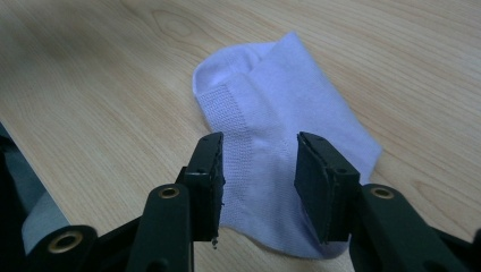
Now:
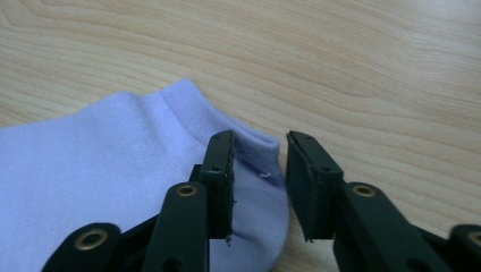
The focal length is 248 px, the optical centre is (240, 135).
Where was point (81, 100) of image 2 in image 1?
[332, 33]
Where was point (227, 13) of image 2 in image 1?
out of view
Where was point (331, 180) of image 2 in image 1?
on the gripper
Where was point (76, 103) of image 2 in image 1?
[329, 34]
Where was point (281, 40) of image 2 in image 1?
out of view
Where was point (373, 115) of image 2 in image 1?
out of view
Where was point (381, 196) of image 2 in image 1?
on the gripper
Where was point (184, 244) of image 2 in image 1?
on the gripper
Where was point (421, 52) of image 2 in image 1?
out of view
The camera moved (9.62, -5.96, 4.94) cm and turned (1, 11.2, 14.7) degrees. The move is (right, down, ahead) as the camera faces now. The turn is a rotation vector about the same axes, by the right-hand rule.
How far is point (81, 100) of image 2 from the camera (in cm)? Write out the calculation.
In image 1: (332, 33)
Lens distortion: small
Corrected for the turn = (332, 33) rotated by (-1, -11.2, -14.7) degrees = (254, 29)
Disparity in x = 254 - 81 = 173 px
Pixels from centre = 254 - 240 = 14 px
Depth = (focal length * move right - pixels from centre * move ahead) / disparity = (248 * 9.62 - 14 * 4.94) / 173 = (2385.76 - 69.16) / 173 = 2316.6 / 173 = 13.4 cm
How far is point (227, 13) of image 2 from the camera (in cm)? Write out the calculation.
In image 1: out of view, so can't triangulate
Depth by eye: about 16.2 cm
